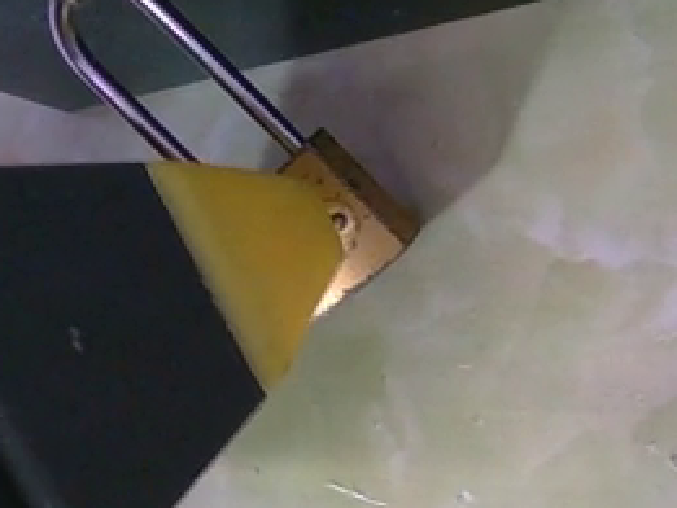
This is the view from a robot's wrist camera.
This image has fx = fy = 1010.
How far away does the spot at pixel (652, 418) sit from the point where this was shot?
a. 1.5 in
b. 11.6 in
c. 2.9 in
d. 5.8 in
d. 5.8 in
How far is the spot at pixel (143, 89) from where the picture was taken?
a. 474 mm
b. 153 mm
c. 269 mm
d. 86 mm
c. 269 mm
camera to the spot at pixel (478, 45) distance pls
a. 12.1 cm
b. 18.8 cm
b. 18.8 cm
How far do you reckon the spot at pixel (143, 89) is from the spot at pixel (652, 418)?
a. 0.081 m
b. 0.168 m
b. 0.168 m
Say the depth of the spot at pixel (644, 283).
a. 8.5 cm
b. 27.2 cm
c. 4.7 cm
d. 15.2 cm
d. 15.2 cm
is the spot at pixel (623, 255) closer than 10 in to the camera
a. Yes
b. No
a. Yes
